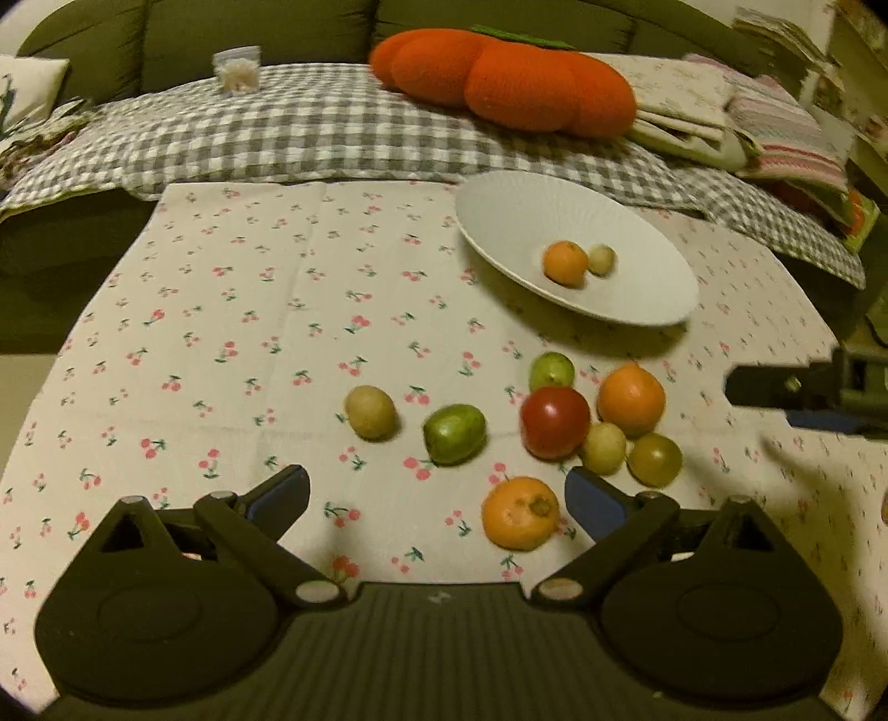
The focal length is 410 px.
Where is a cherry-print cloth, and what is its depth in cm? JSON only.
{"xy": [211, 364], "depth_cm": 22.7}
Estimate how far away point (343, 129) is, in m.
0.377
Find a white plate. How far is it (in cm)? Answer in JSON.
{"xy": [510, 213], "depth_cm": 33.6}
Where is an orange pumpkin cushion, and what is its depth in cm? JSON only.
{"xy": [519, 86], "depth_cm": 35.3}
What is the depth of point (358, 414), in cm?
20.0
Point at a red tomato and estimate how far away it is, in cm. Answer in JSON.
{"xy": [556, 416], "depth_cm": 19.6}
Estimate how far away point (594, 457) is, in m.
0.202
